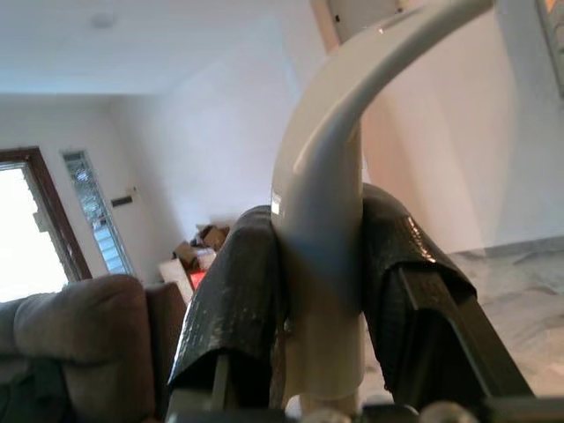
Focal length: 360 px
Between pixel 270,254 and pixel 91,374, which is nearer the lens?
pixel 270,254
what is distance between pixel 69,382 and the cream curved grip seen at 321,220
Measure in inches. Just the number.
43.6
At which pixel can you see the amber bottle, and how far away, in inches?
not visible
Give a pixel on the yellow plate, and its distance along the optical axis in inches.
yellow plate not visible
